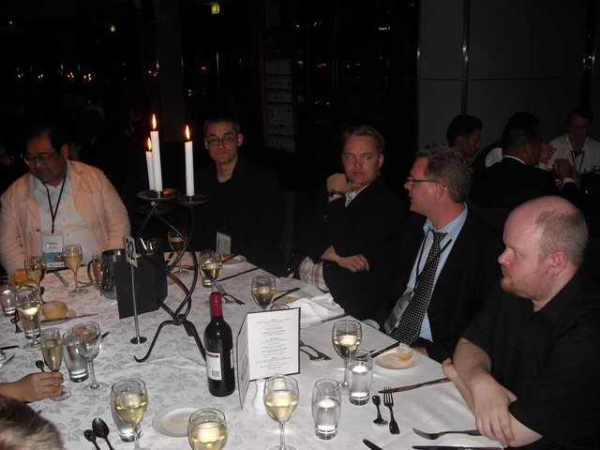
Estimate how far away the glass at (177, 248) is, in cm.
259.4
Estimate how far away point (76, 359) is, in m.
1.676
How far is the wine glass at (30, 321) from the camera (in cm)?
195.0
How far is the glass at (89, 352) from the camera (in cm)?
170.0
